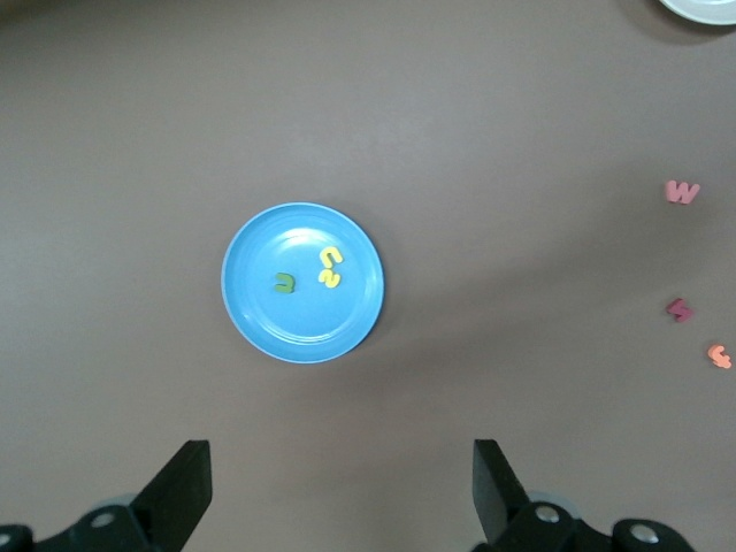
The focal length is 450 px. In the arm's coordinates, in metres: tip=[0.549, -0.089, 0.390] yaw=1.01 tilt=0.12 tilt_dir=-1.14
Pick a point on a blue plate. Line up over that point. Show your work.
Blue plate: pixel (303, 273)
Where the gripper would land: (384, 270)
Gap right in the image ≈ -0.101 m
Gap up in the image ≈ -0.001 m
Image right, in the arm's axes = (cos(yaw), sin(yaw)) = (cos(1.01), sin(1.01)) = (0.532, 0.847)
Image up, in the arm's axes = (-sin(yaw), cos(yaw)) = (-0.847, 0.532)
Move = gap right × image right + gap up × image up = -0.101 × (0.532, 0.847) + (-0.001) × (-0.847, 0.532) = (-0.053, -0.086) m
Goal = tip + move = (0.549, -0.089) + (-0.053, -0.086) = (0.496, -0.175) m
Distance to move = √((-0.053)² + (-0.086)²) = 0.101 m
Lined up before moving (within 0.02 m)? 0.101 ≥ 0.02, so no
